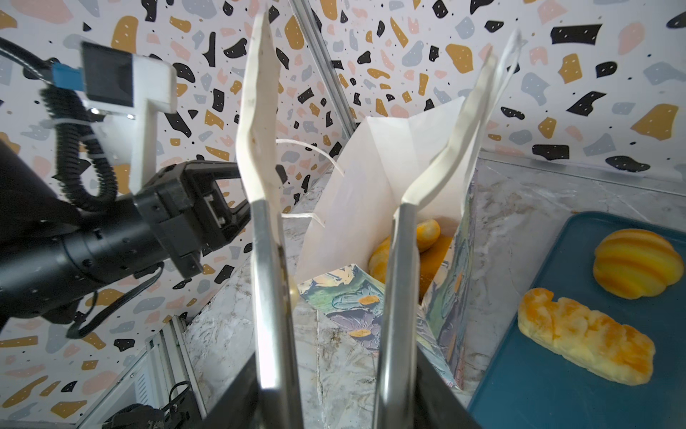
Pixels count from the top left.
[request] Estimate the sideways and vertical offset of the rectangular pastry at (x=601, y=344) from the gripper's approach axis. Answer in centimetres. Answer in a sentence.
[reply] To center the rectangular pastry at (x=601, y=344) on the tool axis, the gripper moves 28 cm to the right and 14 cm down.
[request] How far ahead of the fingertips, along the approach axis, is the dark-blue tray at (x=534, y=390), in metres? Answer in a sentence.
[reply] Looking down the gripper's axis, the fingertips are behind the dark-blue tray at (x=534, y=390) by 0.10 m.
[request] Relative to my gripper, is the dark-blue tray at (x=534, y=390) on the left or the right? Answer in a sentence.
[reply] To grasp the dark-blue tray at (x=534, y=390), the jaws have to slide right.
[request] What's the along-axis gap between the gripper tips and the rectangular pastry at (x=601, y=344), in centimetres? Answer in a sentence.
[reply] Along where the gripper points, the separation between its tips and the rectangular pastry at (x=601, y=344) is 10 cm.
